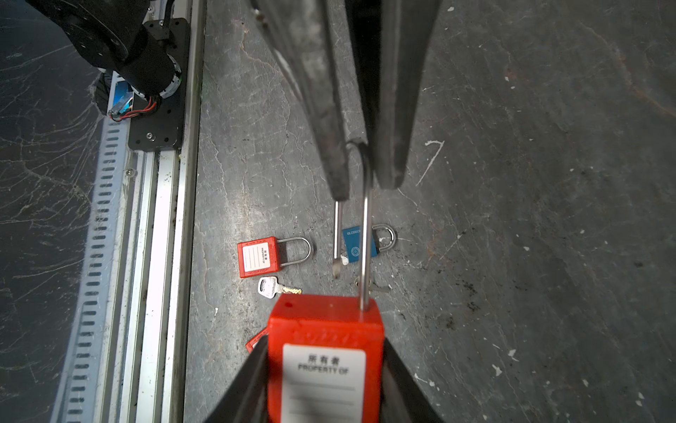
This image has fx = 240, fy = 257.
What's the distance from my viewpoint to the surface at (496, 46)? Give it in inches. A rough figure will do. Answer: The z-distance from the camera to the surface at (496, 46) is 13 inches.
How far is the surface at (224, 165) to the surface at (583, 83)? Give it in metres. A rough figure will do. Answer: The distance from the surface at (224, 165) to the surface at (583, 83) is 0.49 metres.
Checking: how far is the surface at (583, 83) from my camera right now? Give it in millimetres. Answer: The z-distance from the camera to the surface at (583, 83) is 319 millimetres.
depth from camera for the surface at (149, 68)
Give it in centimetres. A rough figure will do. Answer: From where the picture was taken, the surface at (149, 68) is about 30 centimetres away.
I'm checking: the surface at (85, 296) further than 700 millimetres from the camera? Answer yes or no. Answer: No.
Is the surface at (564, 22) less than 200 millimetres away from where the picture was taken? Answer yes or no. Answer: No.
